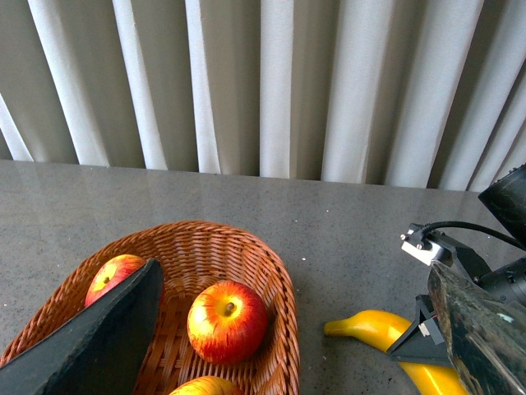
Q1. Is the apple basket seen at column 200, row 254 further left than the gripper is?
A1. yes

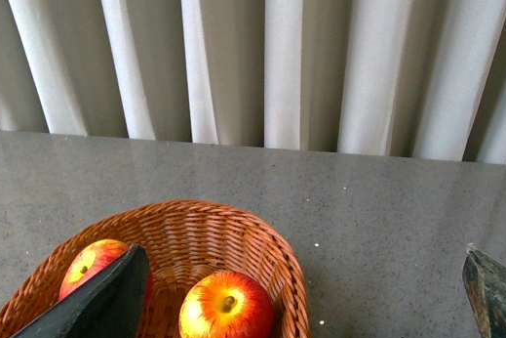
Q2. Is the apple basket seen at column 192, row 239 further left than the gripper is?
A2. yes

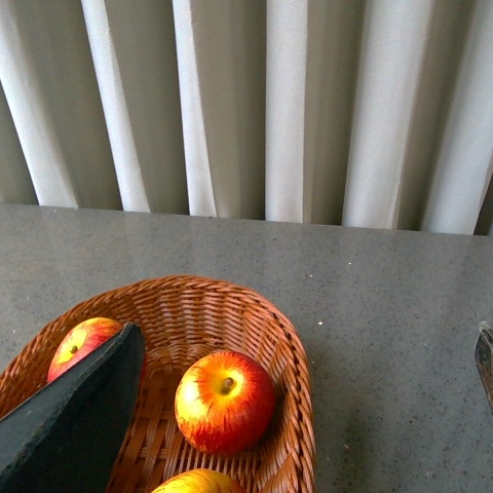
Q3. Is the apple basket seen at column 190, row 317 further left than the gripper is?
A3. yes

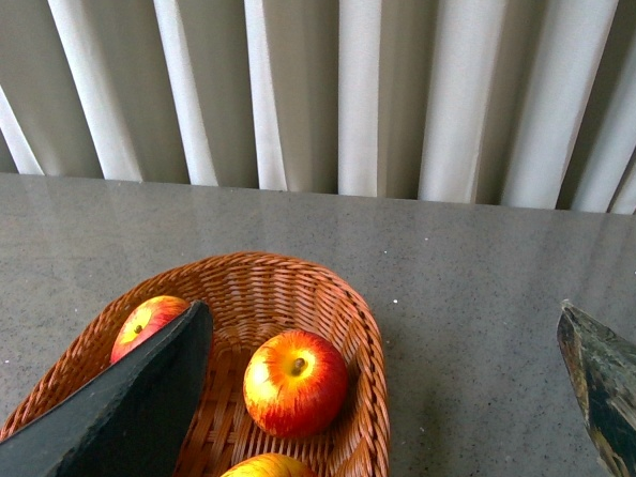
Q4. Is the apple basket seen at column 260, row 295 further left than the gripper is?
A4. yes

